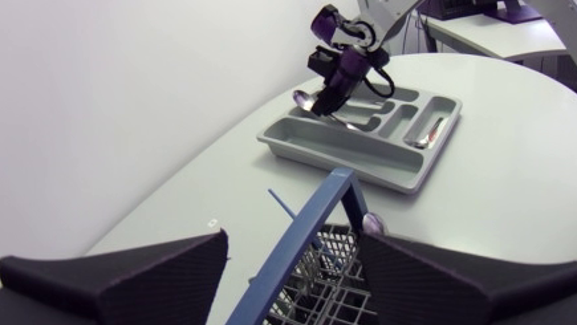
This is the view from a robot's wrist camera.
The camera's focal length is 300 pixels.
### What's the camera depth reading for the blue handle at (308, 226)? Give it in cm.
Roughly 18.4 cm.

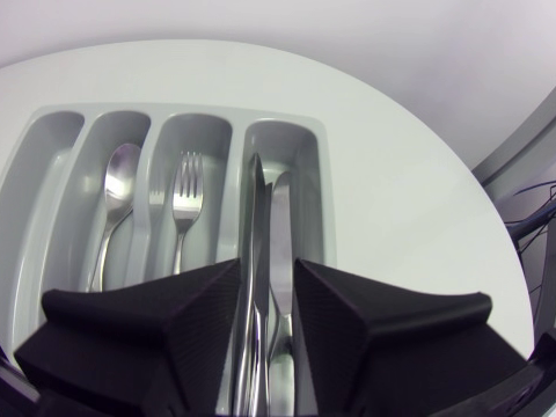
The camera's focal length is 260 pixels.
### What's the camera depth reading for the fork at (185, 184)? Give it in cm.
Roughly 20.9 cm.

